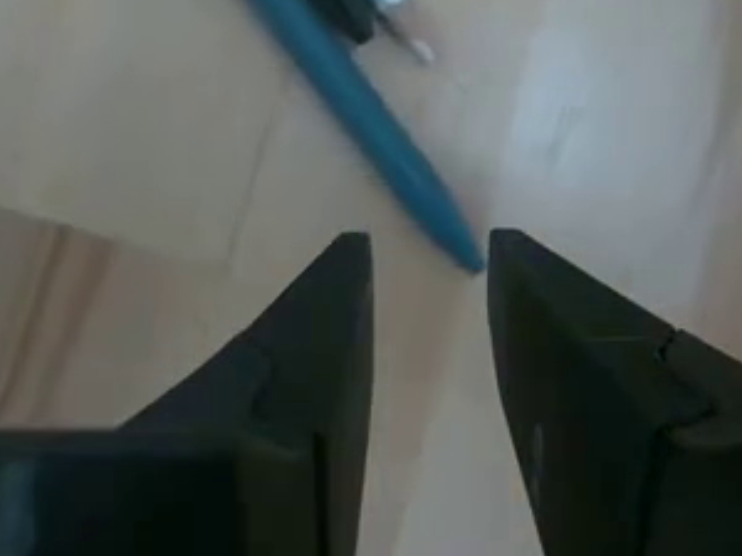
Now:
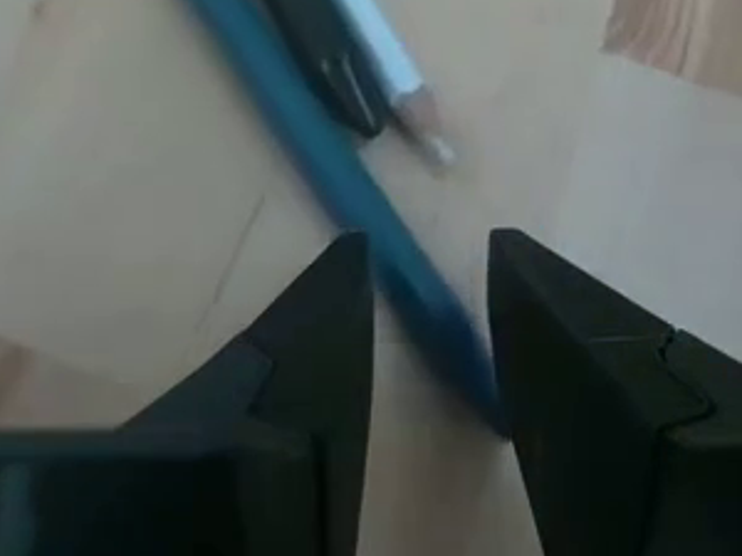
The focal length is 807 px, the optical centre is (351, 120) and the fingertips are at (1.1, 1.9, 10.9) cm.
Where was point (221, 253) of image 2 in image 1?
[246, 149]
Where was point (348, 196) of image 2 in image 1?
[346, 94]
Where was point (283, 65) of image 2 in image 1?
out of view
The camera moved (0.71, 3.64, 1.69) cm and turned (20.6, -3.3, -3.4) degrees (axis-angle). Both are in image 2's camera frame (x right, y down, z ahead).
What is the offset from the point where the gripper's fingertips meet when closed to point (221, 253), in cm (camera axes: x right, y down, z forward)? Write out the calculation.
In image 1: (246, 149)
Lens distortion: small
Without the rotation = (246, 149) rotated by (-20.6, 3.3, 3.4) degrees = (276, 450)
Shift in y = 450 - 253 = 197 px
Pixels from centre = 450 - 120 = 330 px
Depth = (focal length * move down - pixels from centre * move ahead) / shift = (807 * 3.64 - 330 * 1.69) / 197 = (2937.48 - 557.7) / 197 = 2379.78 / 197 = 12.1 cm
Right of the camera = (x - centre x) * depth / focal length = (221 - 351) * 12.1 / 807 = -1.9 cm
Down from the camera = (y - centre y) * depth / focal length = (253 - 120) * 12.1 / 807 = 2.0 cm
From the fingertips = (right, down, depth) - fingertips = (-1.9, 2.0, 12.1) - (1.1, 1.9, 10.9) = (-3.0, 0.1, 1.2) cm
If I closed now, would that point be between the fingertips? maybe
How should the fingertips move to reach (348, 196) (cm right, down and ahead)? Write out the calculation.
In image 1: (346, 94)
Lens distortion: small
Without the rotation = (346, 94) rotated by (-20.6, 3.3, 3.4) degrees = (387, 395)
Shift in y = 395 - 196 = 199 px
Pixels from centre = 395 - 120 = 275 px
Depth = (focal length * move down - pixels from centre * move ahead) / shift = (807 * 3.64 - 275 * 1.69) / 199 = (2937.48 - 464.75) / 199 = 2472.73 / 199 = 12.4 cm
Right of the camera = (x - centre x) * depth / focal length = (348 - 351) * 12.4 / 807 = 0.0 cm
Down from the camera = (y - centre y) * depth / focal length = (196 - 120) * 12.4 / 807 = 1.2 cm
From the fingertips = (right, down, depth) - fingertips = (0.0, 1.2, 12.4) - (1.1, 1.9, 10.9) = (-1.1, -0.7, 1.5) cm
If I closed now, would that point be between the fingertips? no
